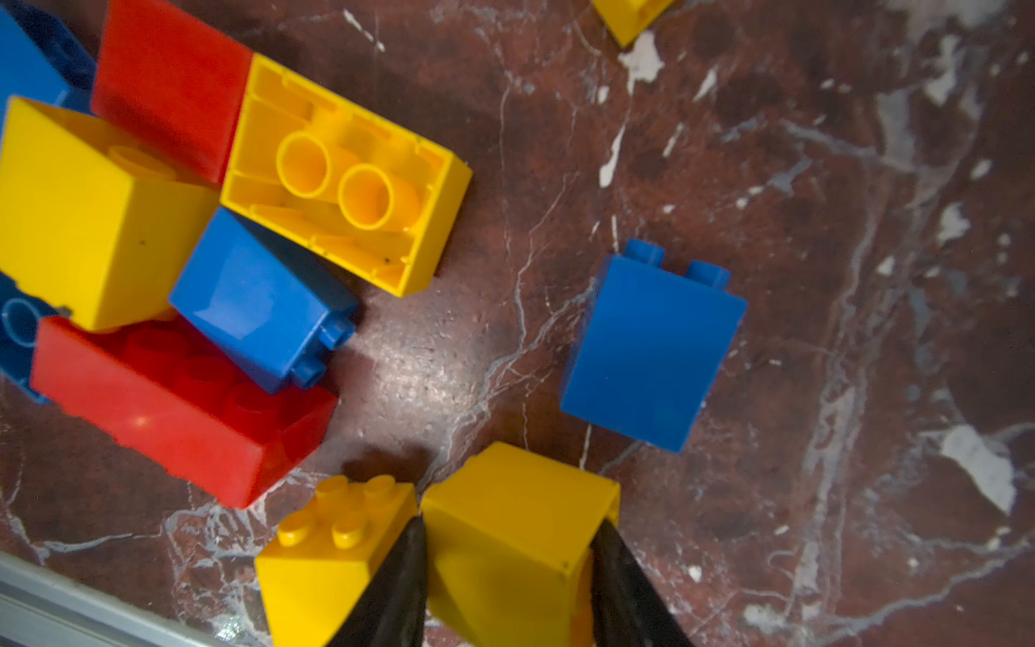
(1) the blue lego at (659, 319), width
(in m)
Solution: 0.033
(2) I'd like to know the distance between the yellow brick at (494, 551) and the blue lego at (659, 319). (in m)
Solution: 0.061
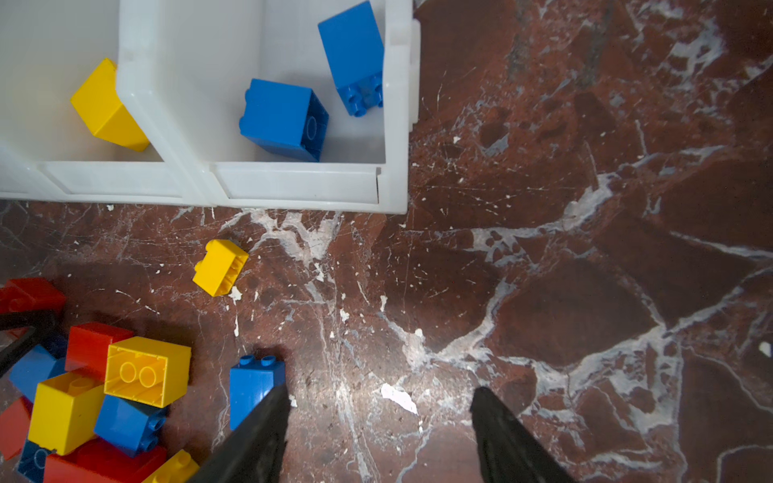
(3) I'd like to know the distance between the blue lego at (283, 123) and the blue brick at (130, 421). (in m)
Solution: 0.225
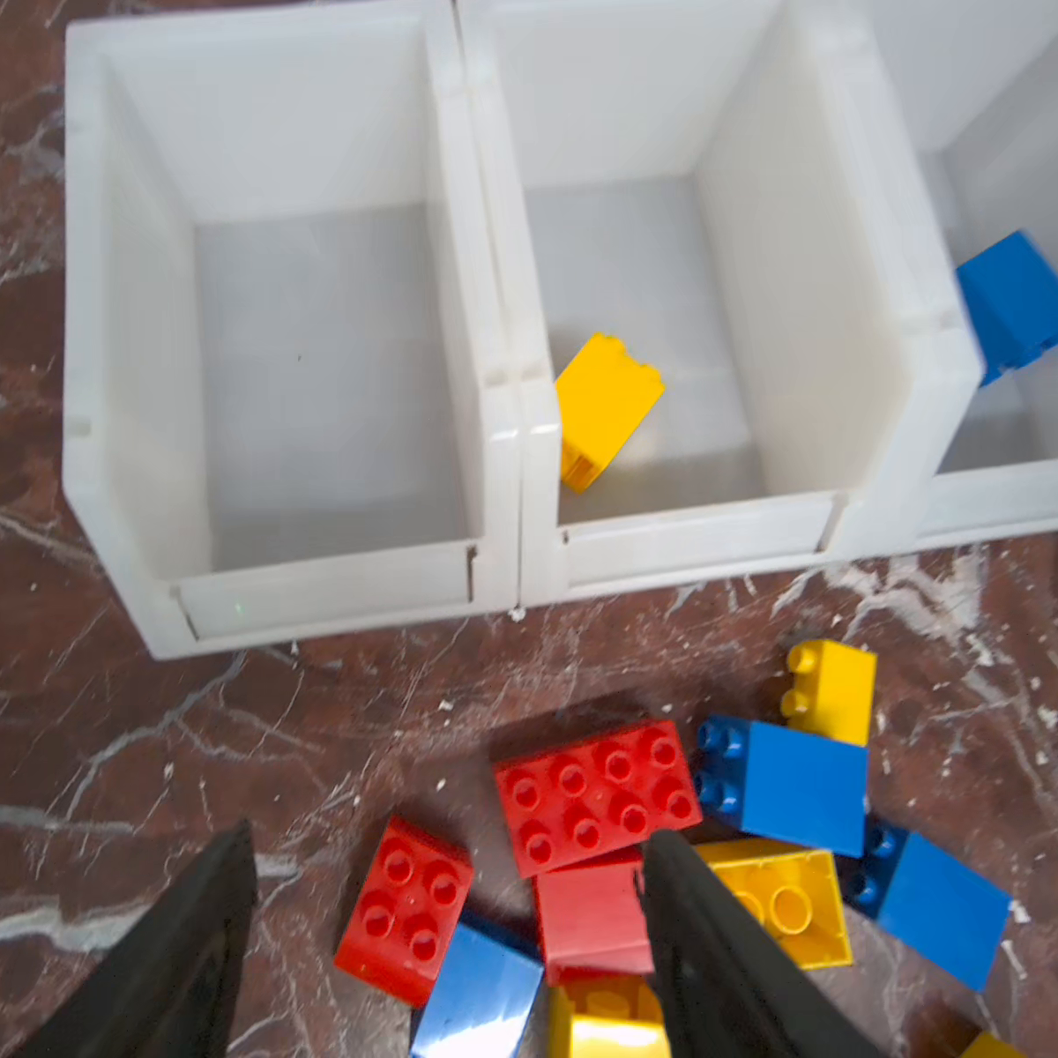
(4) I'd like to know the distance between the yellow lego at (611, 387) and the red lego at (417, 883). (in m)
Solution: 0.170
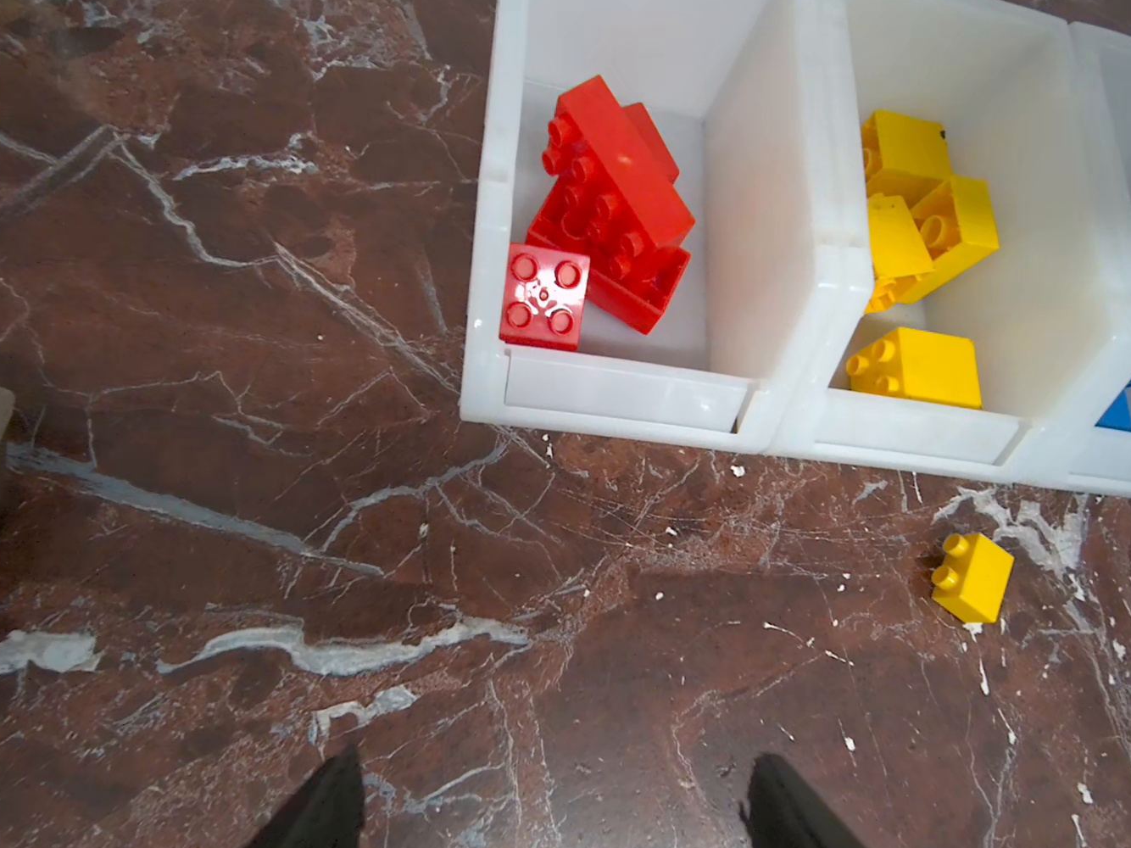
(5) I'd like to know the distance between the yellow lego at (972, 577) and the red plastic studded brick at (543, 308). (in m)
Solution: 0.214
